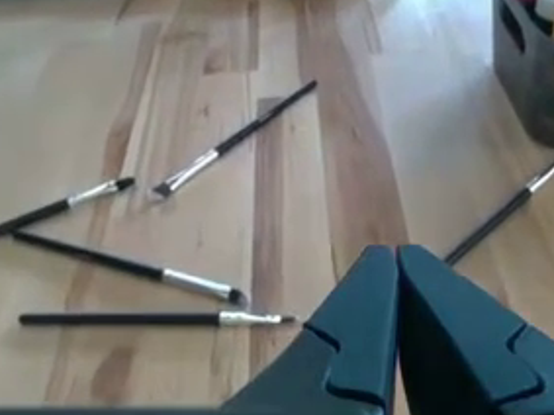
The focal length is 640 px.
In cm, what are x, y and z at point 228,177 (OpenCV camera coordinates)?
(-3.0, -2.0, 40.9)

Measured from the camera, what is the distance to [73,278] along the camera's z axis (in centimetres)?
36.3

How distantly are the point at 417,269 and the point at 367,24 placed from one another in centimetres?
47.2

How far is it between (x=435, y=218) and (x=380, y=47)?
7.61 inches

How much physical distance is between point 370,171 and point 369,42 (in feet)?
0.524

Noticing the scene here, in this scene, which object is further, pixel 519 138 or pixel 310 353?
pixel 519 138

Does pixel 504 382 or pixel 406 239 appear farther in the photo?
pixel 406 239

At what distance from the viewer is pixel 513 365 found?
64 mm

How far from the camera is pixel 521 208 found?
359 mm

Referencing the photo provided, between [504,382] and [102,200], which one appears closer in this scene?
[504,382]

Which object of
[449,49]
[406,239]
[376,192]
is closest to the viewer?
[406,239]

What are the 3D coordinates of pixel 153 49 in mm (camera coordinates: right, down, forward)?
(-102, -133, 536)

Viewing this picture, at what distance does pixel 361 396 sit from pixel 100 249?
33.4 cm

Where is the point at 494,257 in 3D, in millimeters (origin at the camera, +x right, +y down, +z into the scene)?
(119, 27, 337)

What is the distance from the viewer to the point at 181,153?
43.2 centimetres

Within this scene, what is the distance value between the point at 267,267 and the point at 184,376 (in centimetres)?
7.3

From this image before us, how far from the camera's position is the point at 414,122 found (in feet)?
1.408

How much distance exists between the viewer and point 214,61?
511 mm

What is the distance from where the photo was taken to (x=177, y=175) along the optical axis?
0.412 m

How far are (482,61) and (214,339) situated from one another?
0.298 metres

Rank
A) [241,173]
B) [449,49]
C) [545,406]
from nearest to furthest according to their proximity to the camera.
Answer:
1. [545,406]
2. [241,173]
3. [449,49]

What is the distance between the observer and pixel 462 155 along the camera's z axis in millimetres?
398

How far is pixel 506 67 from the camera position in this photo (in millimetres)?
425
